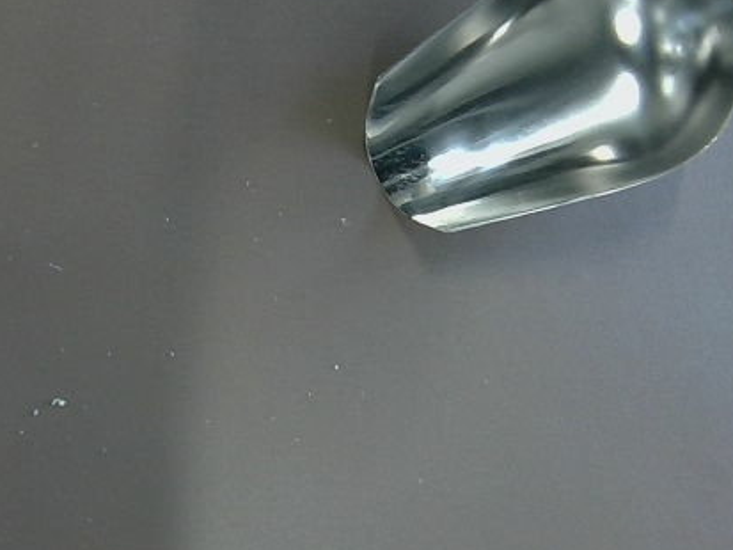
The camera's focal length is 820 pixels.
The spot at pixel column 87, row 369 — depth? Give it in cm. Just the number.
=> 34.1
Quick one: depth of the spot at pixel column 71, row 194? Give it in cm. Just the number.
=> 34.0
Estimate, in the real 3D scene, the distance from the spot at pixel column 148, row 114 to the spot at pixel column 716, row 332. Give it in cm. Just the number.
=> 26.2
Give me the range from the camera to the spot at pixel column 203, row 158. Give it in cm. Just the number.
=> 34.5
